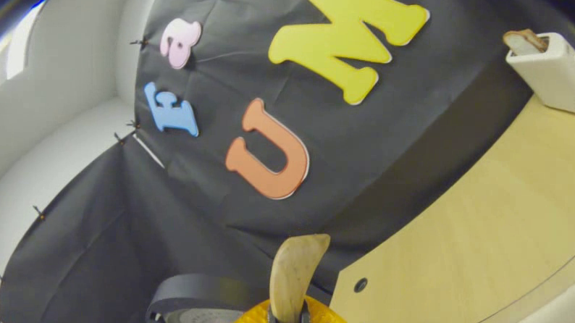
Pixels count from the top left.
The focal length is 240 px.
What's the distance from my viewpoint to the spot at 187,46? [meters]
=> 0.751 meters.
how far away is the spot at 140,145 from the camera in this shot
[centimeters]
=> 118.2 centimeters or so.
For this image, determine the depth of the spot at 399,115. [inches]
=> Maybe 22.0 inches.
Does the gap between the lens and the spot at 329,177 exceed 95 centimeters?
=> no
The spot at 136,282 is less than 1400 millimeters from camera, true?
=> yes
